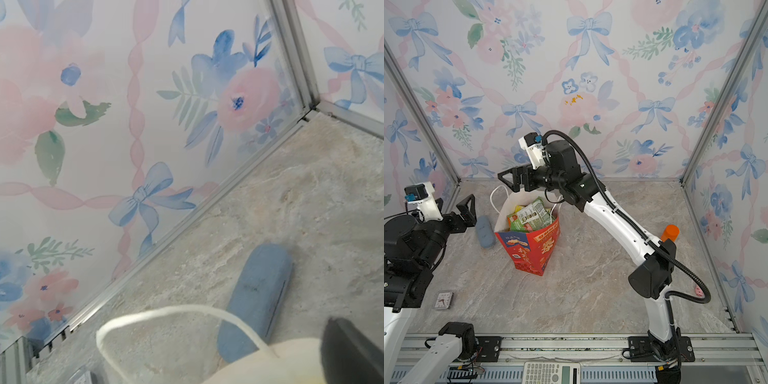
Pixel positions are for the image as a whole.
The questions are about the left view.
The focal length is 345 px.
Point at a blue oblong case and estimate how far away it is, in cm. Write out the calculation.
Pixel: (259, 301)
Endpoints: (231, 295), (276, 311)
Span in the image = √((276 - 231)² + (311 - 295)²) = 48 px
Actual span ≈ 6.0 cm
Distance from the camera = focal length × actual span / span in the image = 345 × 6.0 / 48 = 43.1 cm
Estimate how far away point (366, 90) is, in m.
0.59
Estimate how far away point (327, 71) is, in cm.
64.4
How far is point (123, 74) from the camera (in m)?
0.55
